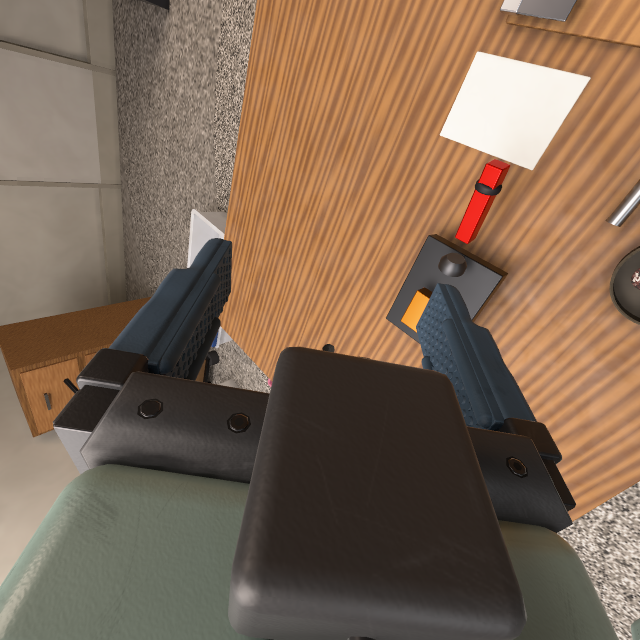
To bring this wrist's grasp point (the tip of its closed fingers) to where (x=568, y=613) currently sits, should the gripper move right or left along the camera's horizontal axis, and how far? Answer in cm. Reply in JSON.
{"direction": "right", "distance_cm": 3.4}

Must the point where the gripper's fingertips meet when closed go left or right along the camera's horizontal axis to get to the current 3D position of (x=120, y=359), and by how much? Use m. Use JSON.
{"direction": "left", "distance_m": 0.056}

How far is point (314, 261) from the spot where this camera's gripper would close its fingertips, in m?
0.57

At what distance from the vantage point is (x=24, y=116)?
2.57 meters

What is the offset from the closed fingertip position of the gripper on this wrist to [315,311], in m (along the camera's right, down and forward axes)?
(-0.016, -0.004, 0.594)

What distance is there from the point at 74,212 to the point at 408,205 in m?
3.85

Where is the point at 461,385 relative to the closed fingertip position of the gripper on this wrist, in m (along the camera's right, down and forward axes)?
(0.044, 0.039, -0.043)

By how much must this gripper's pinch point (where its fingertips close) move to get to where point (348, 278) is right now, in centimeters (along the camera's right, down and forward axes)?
(5.2, -6.8, 50.5)

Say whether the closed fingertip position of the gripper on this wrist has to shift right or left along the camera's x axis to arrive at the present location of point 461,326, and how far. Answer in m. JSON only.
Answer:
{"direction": "right", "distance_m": 0.050}

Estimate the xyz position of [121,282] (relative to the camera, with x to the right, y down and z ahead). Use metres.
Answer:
(-2.388, -0.451, 3.941)

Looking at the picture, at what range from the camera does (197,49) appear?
2.00 meters

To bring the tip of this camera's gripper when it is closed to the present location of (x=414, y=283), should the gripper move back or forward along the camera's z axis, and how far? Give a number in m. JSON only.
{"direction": "forward", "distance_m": 0.364}

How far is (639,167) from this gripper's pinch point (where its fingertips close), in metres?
0.42

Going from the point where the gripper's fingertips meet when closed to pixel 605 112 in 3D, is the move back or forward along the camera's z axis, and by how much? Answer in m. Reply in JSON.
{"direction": "forward", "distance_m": 0.205}

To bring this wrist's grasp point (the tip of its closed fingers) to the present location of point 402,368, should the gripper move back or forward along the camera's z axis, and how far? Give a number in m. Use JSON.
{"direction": "back", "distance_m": 0.100}

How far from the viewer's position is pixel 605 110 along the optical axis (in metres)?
0.36

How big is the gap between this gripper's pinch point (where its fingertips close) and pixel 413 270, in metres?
0.39

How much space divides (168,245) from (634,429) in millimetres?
3180

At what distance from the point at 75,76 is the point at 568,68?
11.837 feet

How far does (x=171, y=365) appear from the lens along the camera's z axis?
90 mm
